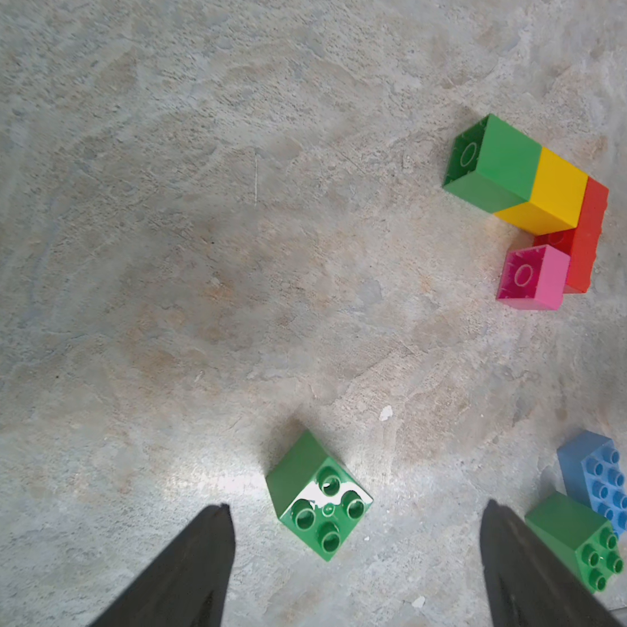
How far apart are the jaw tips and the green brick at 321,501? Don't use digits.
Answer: seven centimetres
